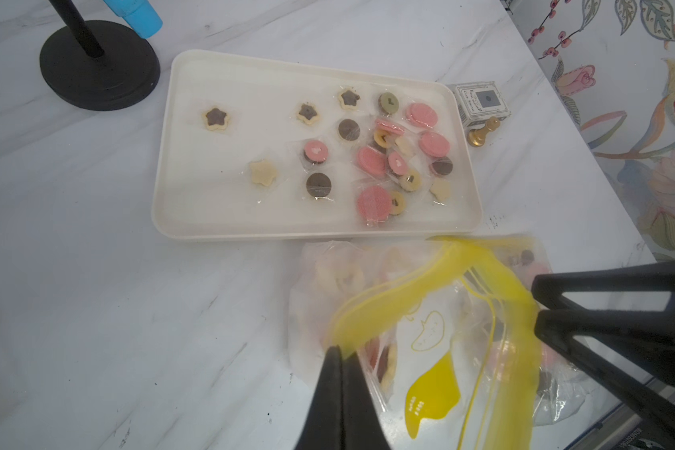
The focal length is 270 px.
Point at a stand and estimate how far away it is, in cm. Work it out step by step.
Location: (98, 67)
Edges: (54, 92), (102, 20)
Size in the image = sqrt((102 - 54)^2 + (92 - 20)^2) = 87 px
Physical size ≈ 10.0 cm
Depth = focal length * physical size / size in the image = 270 * 10.0 / 87 = 31.0 cm
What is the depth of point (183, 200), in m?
0.288
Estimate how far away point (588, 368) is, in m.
0.126
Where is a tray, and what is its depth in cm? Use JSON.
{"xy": [220, 194], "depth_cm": 30.1}
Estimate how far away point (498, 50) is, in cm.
52.1
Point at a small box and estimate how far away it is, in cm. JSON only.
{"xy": [483, 102], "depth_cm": 43.7}
